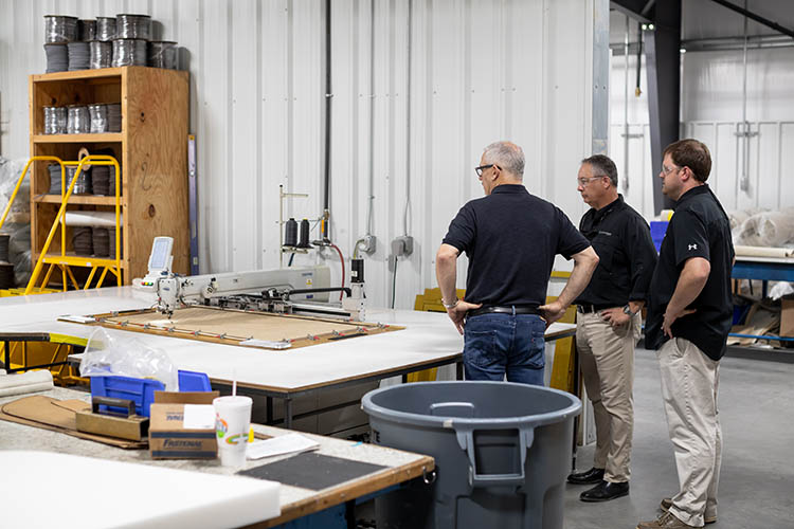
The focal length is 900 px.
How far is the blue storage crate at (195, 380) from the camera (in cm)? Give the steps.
Edge pixels: (177, 381), (210, 381)
Actual span ≈ 9.3 cm
Span in pixels = 210 - 177 = 33 px
Depth = focal length · actual span / span in pixels = 900 · 9.3 / 33 = 253.6 cm
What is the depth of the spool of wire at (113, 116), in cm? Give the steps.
Edge pixels: (114, 103), (114, 132)
Actual span ≈ 22.6 cm
Span in pixels = 132 - 103 = 29 px
Depth = focal length · actual span / span in pixels = 900 · 22.6 / 29 = 701.4 cm
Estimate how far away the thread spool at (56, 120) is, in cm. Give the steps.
Edge pixels: (55, 106), (55, 134)
Actual span ≈ 23.0 cm
Span in pixels = 134 - 106 = 28 px
Depth = focal length · actual span / span in pixels = 900 · 23.0 / 28 = 739.3 cm
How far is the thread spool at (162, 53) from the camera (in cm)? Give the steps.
Edge pixels: (147, 54), (176, 54)
Actual span ≈ 23.1 cm
Span in pixels = 176 - 147 = 29 px
Depth = focal length · actual span / span in pixels = 900 · 23.1 / 29 = 716.9 cm
